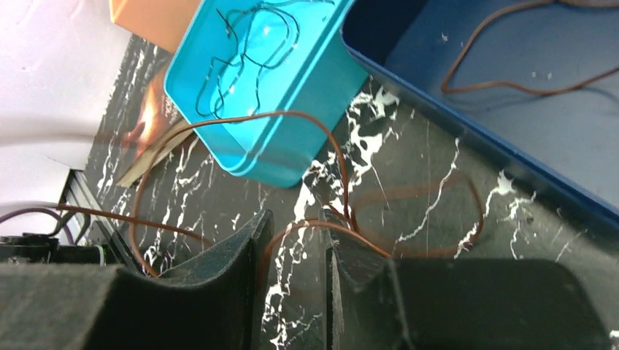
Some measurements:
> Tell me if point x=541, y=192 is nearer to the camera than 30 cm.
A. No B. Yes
B
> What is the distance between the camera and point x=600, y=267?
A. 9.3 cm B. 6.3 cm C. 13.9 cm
C
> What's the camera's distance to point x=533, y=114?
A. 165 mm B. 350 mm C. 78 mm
A
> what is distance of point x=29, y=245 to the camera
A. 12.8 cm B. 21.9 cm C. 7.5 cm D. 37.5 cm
D
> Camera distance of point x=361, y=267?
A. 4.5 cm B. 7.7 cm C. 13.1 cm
B
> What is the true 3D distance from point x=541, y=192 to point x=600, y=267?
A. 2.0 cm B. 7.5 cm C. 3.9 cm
C
